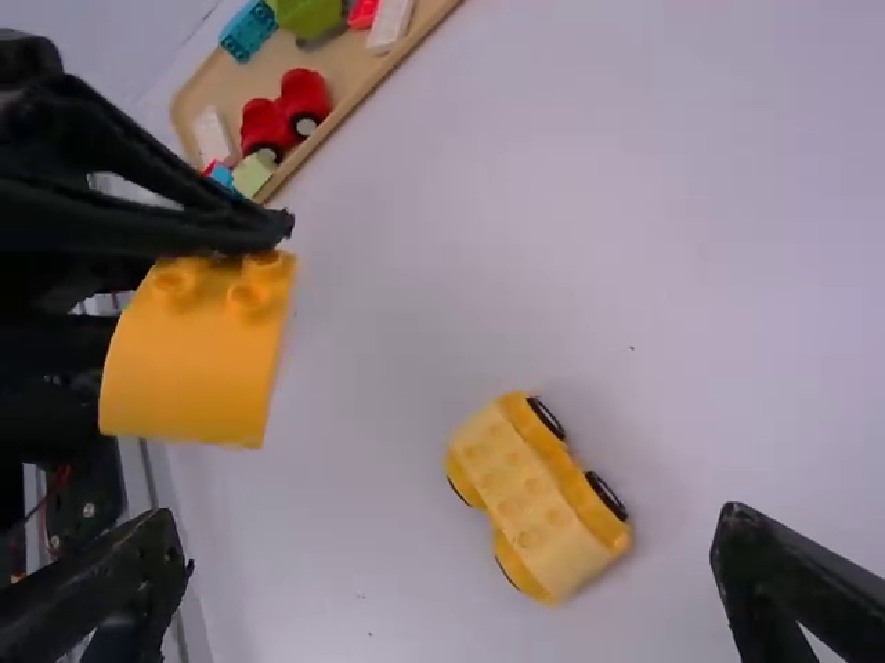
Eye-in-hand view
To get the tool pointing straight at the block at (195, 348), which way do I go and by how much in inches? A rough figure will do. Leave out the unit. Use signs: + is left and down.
(+2, -1)
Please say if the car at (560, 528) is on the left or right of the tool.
right
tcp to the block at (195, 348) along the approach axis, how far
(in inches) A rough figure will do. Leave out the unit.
1
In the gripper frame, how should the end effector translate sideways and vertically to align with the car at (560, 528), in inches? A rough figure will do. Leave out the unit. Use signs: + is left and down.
(-2, +4)
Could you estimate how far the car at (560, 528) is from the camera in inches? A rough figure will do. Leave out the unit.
9
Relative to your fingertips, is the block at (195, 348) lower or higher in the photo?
higher
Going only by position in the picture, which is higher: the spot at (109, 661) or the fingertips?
the fingertips
